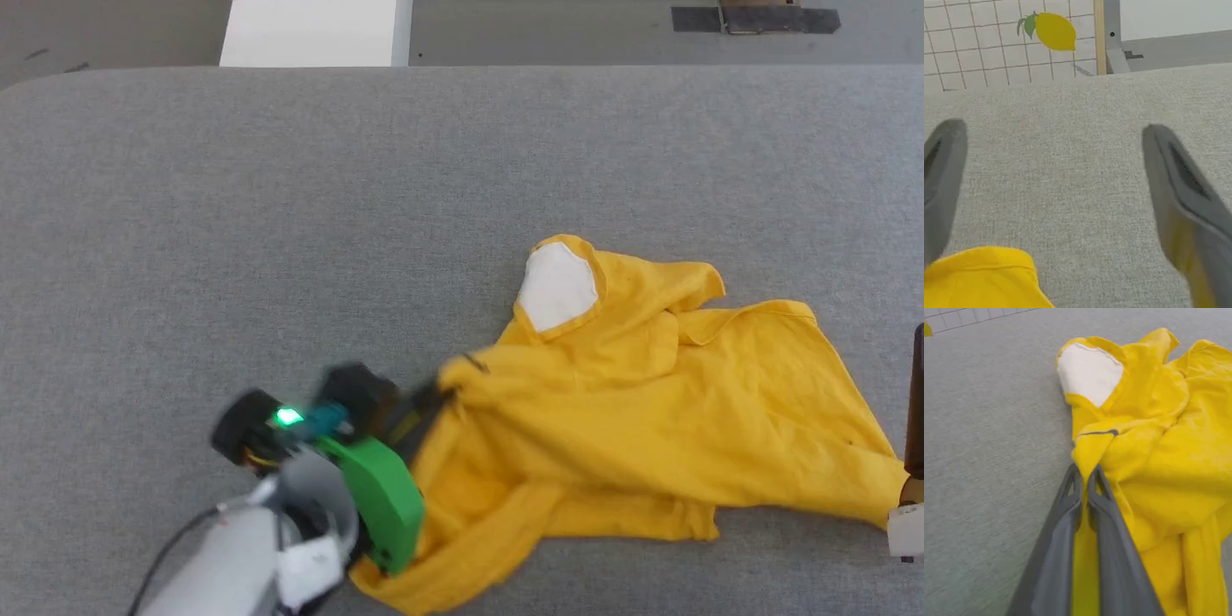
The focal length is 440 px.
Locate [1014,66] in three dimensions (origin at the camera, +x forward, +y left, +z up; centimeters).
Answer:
(90.2, 13.1, 18.2)

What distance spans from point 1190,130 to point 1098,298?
155mm

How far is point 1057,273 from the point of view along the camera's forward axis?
0.787 feet

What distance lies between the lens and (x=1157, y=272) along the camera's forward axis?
23.7 centimetres

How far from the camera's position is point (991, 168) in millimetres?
311

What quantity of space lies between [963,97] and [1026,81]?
528mm

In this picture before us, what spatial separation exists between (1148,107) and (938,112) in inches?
7.06

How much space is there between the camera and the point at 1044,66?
2.969 feet

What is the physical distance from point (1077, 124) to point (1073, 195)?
0.082 meters

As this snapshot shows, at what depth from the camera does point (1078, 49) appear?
2.900ft

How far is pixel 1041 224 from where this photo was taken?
0.266m

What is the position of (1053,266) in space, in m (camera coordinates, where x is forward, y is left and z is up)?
(0.242, 0.013, -0.058)

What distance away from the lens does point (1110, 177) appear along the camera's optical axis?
0.964 feet

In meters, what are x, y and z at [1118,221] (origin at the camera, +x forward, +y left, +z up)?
(0.264, -0.023, -0.038)

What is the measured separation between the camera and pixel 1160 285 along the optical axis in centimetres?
23.1

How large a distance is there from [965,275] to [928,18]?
716 mm

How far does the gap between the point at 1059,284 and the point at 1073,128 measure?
139mm

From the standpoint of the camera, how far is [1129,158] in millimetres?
308
